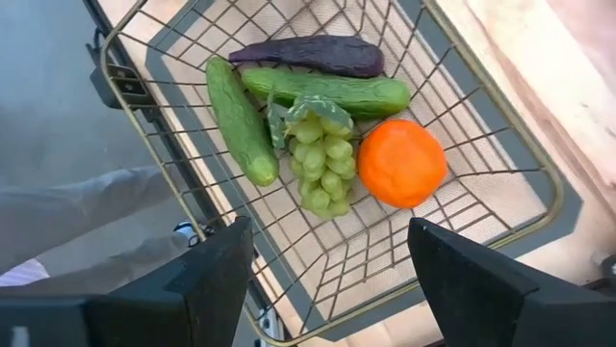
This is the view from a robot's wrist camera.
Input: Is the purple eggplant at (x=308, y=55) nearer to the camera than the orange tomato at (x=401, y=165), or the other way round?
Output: the orange tomato
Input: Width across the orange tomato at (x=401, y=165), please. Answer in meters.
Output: ~0.071 meters
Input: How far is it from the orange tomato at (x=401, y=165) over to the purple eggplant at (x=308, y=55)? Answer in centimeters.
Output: ~13.6 centimeters
